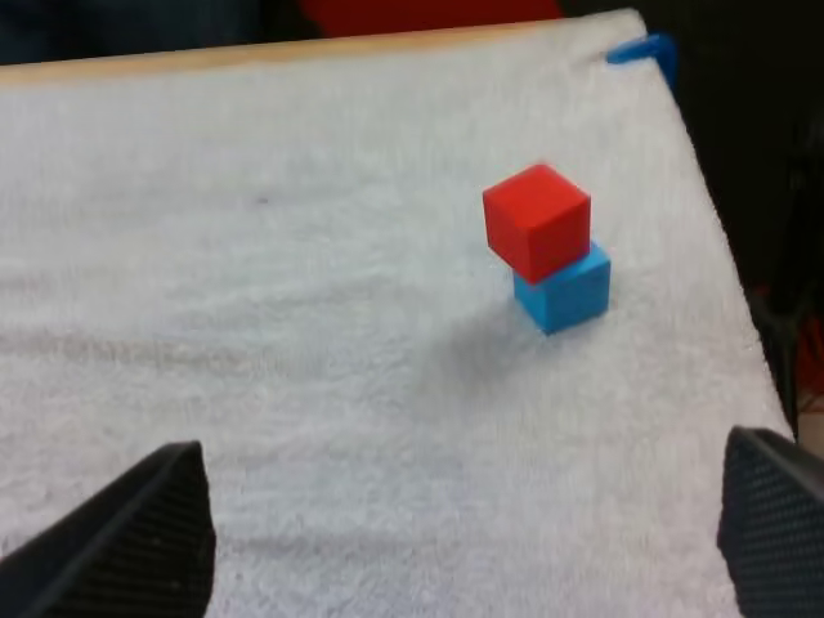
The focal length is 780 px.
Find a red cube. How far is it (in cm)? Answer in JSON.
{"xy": [536, 213], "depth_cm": 36.4}
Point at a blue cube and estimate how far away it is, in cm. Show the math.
Location: (573, 295)
Edge pixels: (523, 306), (610, 273)
Span in the image = √((610 - 523)² + (306 - 273)²) = 93 px
Physical span ≈ 5.0 cm
Distance from the camera = focal length · physical span / span in the image = 780 · 5.0 / 93 = 41.9 cm
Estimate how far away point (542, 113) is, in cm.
55.2
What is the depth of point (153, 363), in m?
0.428
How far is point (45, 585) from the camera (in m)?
0.070
